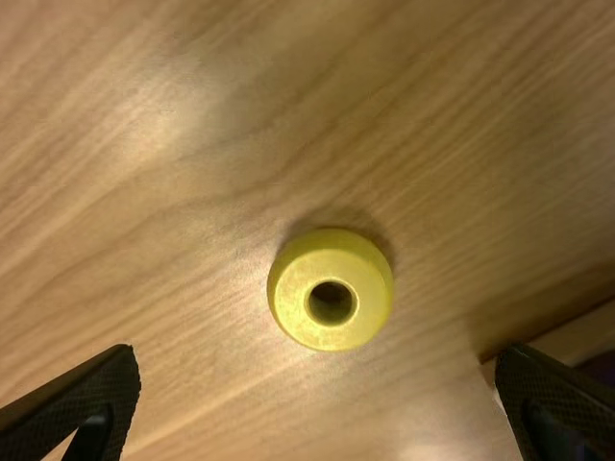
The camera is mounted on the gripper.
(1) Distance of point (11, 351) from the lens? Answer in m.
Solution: approximately 0.176 m
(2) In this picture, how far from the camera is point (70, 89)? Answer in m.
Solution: approximately 0.138 m
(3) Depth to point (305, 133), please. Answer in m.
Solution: approximately 0.139 m
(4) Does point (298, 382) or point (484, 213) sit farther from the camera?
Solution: point (298, 382)
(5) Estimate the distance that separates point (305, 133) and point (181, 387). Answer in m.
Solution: approximately 0.131 m
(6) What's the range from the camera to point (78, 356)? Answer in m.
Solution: approximately 0.175 m
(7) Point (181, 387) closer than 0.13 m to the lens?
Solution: nope
